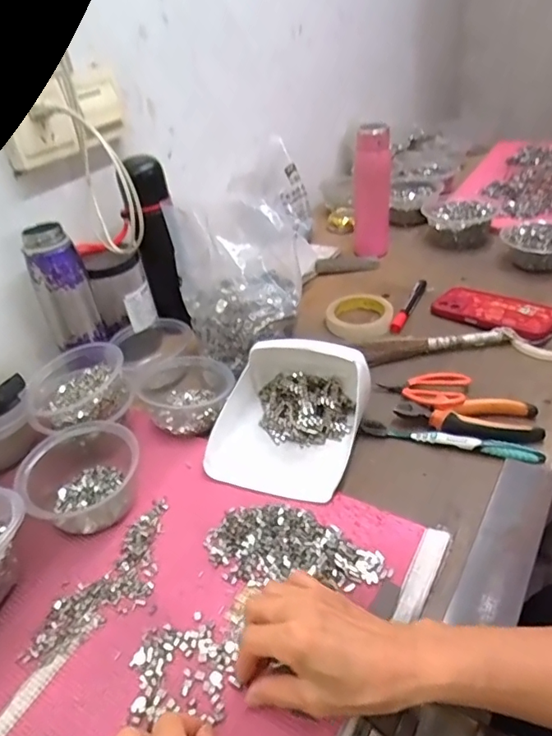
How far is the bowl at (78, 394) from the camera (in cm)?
58.1
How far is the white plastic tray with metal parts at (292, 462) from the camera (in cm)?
56.6
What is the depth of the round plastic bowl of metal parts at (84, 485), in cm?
52.5
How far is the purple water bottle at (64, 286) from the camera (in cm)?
65.6
